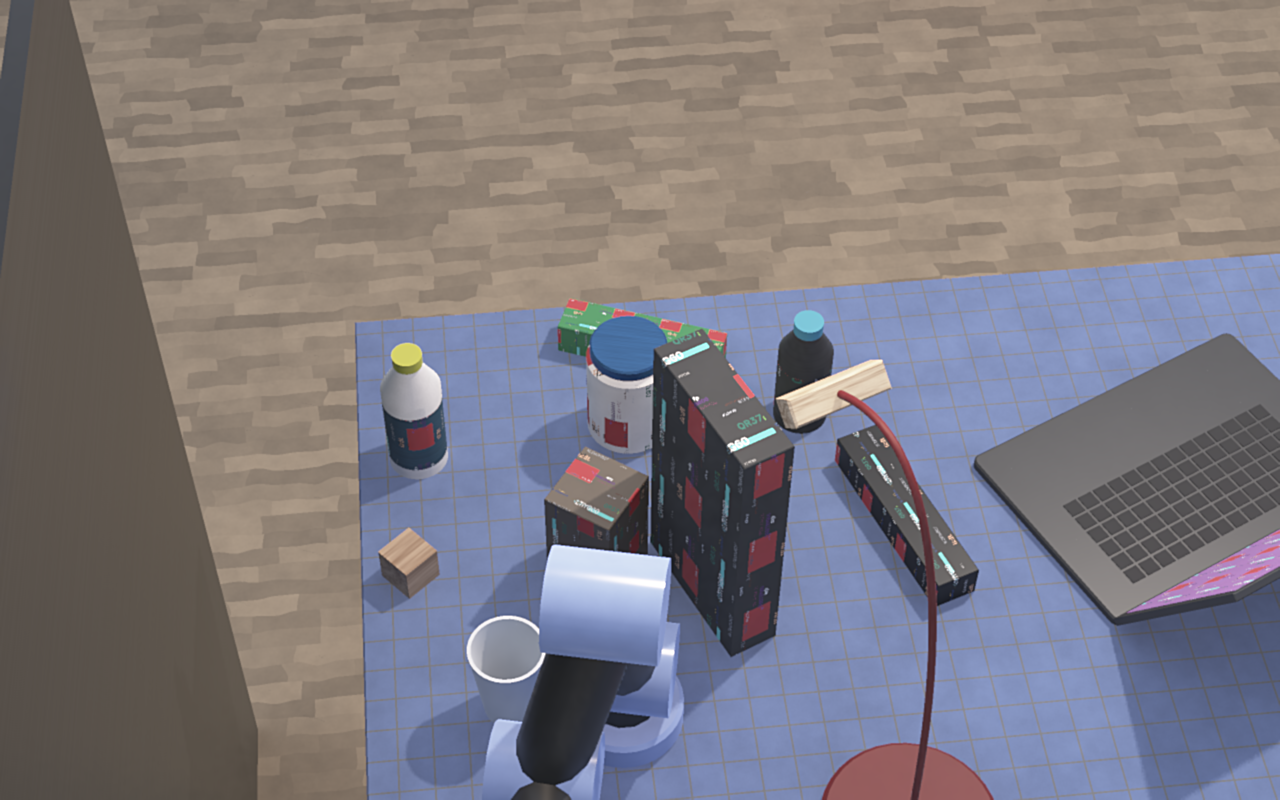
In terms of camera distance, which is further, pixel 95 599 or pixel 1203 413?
pixel 1203 413

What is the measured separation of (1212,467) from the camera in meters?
2.14

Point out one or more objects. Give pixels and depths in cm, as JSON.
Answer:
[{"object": "jar", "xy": [622, 383], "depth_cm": 207.6}, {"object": "laptop", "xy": [1157, 485], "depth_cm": 212.5}]

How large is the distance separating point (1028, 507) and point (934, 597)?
490mm

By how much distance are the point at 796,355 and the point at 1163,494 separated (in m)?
0.40

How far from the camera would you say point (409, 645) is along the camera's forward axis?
6.595 ft

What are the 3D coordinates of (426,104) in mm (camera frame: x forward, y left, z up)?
(3750, 385, 533)

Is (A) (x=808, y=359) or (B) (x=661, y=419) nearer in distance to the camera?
(B) (x=661, y=419)

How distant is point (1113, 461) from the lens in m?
2.15

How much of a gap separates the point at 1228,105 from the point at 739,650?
2152mm

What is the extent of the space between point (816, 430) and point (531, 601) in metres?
0.36

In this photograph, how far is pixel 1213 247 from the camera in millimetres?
3532

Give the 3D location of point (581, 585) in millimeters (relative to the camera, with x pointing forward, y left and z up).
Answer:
(1608, 45, -143)

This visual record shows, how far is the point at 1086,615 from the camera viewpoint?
6.685ft

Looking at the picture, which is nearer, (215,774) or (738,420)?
(738,420)

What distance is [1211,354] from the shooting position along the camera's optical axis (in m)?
2.24

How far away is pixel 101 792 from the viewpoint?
1.78 m

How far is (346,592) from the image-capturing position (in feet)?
10.06
